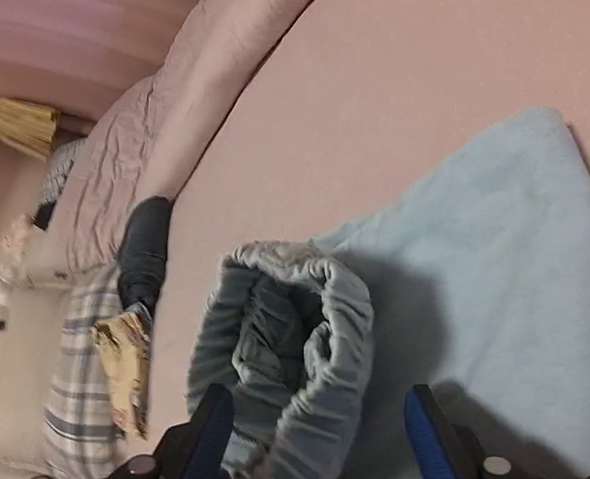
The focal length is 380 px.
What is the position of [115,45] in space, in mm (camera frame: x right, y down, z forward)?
(-702, -783, 1201)

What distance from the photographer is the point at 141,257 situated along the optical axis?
671 mm

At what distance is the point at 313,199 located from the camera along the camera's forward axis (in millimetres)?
288

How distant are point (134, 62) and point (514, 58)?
1498 millimetres

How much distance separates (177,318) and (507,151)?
1.680 feet

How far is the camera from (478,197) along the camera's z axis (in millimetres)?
139

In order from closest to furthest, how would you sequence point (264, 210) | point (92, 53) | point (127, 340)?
point (264, 210), point (127, 340), point (92, 53)

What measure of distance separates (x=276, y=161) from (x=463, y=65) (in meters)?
0.22

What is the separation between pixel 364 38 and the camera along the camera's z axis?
29.7cm

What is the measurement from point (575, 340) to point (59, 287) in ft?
4.68

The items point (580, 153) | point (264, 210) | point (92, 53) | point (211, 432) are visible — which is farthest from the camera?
point (92, 53)

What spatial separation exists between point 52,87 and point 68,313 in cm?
104.0

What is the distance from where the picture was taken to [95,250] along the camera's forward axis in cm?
100.0

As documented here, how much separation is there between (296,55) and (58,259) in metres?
1.02

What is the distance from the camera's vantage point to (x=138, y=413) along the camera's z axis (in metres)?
0.59

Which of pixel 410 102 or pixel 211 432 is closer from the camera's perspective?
pixel 211 432

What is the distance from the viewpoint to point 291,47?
17.45 inches

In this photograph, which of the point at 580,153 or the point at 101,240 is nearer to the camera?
the point at 580,153

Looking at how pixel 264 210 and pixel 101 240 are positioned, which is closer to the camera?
pixel 264 210

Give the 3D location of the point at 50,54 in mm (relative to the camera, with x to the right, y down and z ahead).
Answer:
(-1004, -803, 1157)

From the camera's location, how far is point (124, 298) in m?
0.70

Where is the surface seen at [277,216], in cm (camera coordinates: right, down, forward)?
(-1.6, -2.1, 33.3)

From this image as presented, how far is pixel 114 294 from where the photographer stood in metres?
0.88
